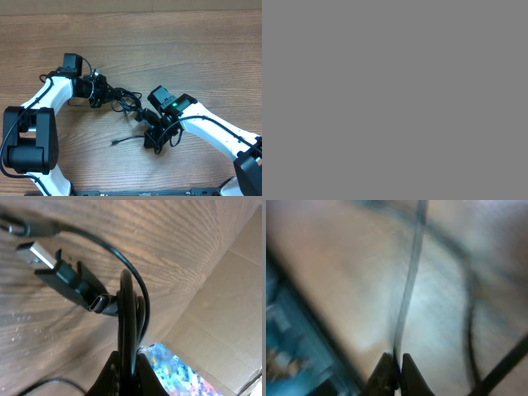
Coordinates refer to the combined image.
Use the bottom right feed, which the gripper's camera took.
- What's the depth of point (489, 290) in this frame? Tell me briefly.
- 12.2 centimetres from the camera.
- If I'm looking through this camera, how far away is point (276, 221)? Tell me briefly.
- Maybe 26.5 centimetres.
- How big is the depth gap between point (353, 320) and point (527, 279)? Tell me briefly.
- Close to 11.3 centimetres.
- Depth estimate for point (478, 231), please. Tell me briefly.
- Estimated at 11.9 centimetres.
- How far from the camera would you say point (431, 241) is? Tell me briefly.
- Depth: 13.9 centimetres.
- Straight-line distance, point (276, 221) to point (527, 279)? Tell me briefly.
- About 32.2 centimetres.
